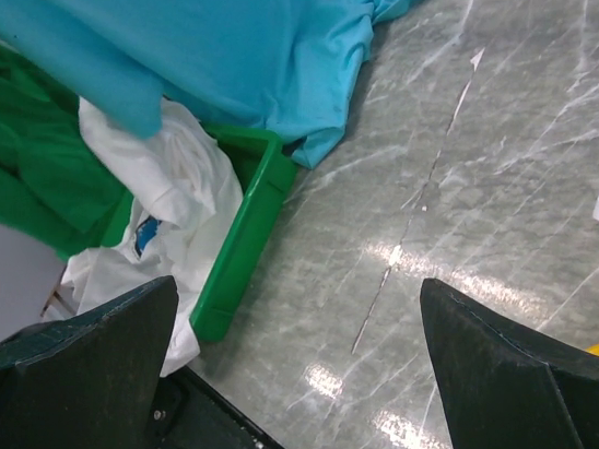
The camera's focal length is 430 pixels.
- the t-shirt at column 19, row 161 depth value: 60.4 centimetres
